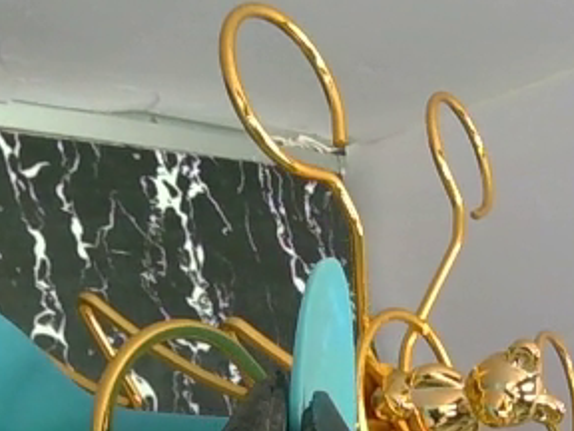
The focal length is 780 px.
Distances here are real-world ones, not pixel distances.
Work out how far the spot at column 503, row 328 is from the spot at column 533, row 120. 201 millimeters.
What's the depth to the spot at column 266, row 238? 688 millimeters.
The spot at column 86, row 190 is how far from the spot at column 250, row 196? 176 millimeters.
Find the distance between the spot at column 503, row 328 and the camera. 747 millimeters.
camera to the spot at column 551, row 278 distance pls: 726 millimeters.
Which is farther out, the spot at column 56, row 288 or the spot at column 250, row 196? The spot at column 250, row 196.
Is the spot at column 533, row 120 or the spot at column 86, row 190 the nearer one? The spot at column 86, row 190.
